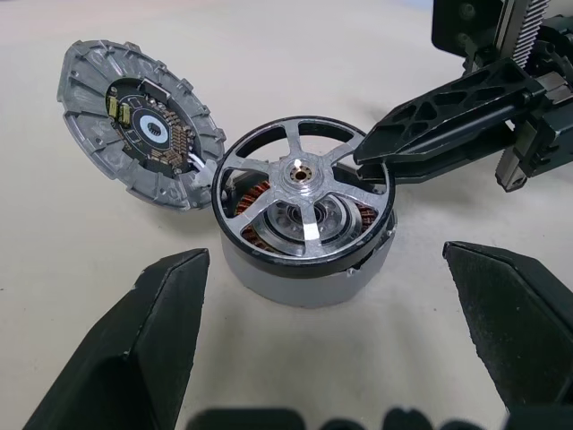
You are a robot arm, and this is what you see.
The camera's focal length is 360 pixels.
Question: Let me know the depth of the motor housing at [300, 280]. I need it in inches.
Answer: 6.1 inches

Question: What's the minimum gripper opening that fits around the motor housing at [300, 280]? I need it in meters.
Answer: 0.071 meters

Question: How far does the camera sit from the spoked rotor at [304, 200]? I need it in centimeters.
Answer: 14.5 centimeters

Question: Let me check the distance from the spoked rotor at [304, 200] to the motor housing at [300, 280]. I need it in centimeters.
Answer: 3.6 centimeters

